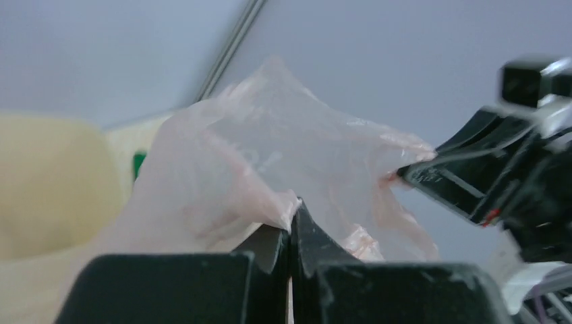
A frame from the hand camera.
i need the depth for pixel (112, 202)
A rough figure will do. 453 millimetres
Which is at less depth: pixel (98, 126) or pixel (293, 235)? Pixel (293, 235)
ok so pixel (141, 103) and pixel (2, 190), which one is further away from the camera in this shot Pixel (141, 103)
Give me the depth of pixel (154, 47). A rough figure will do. 675 millimetres
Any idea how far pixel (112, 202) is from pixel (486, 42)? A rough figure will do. 769 millimetres
